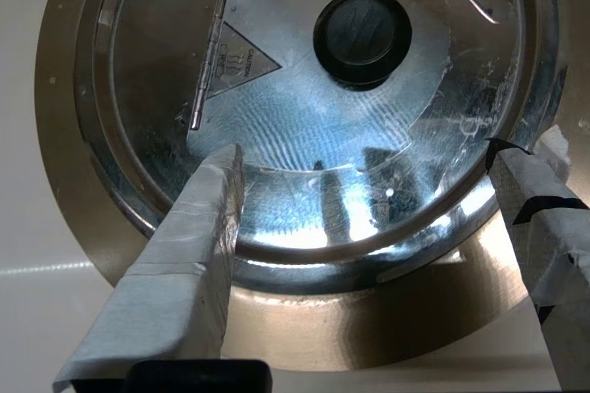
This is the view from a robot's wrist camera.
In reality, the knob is 42 millimeters wide.
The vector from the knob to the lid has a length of 43 millimeters.
